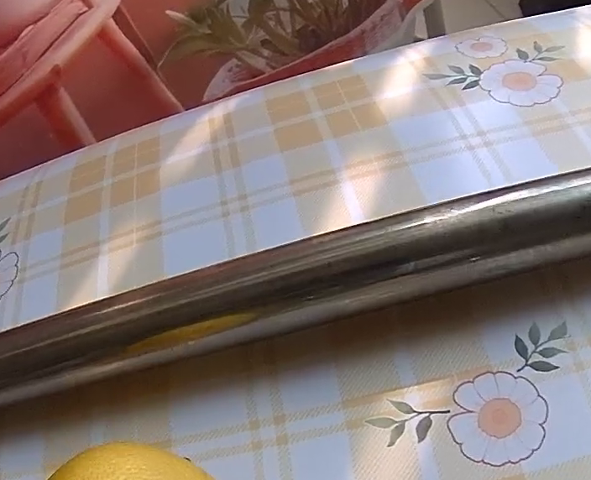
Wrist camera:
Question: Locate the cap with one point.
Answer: I can't spot any cap.

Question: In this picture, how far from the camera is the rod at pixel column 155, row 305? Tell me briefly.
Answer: I'd estimate 19.2 centimetres.

